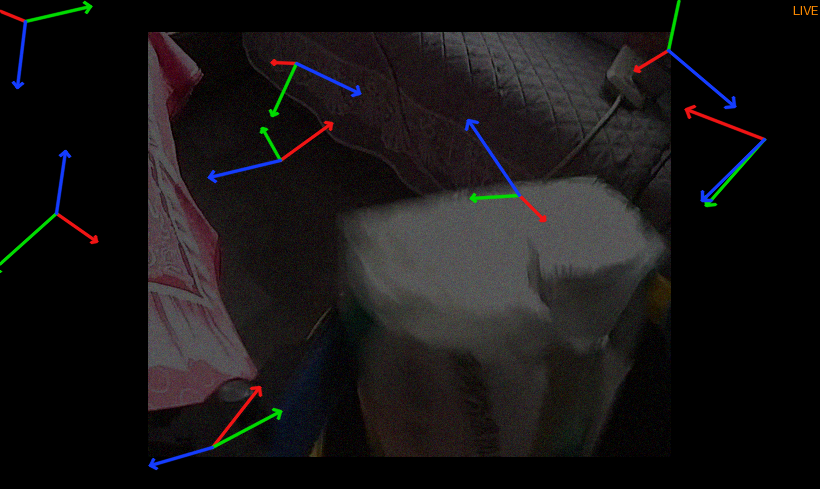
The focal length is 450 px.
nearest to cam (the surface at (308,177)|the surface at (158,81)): The surface at (158,81)
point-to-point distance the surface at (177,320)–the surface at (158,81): 37.8 cm
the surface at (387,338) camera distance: 9.3 cm
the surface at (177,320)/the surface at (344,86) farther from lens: The surface at (344,86)
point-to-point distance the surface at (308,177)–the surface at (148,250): 80.6 cm
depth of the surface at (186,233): 29.5 cm
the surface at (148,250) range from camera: 22.5 cm
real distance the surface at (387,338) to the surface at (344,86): 76.2 cm
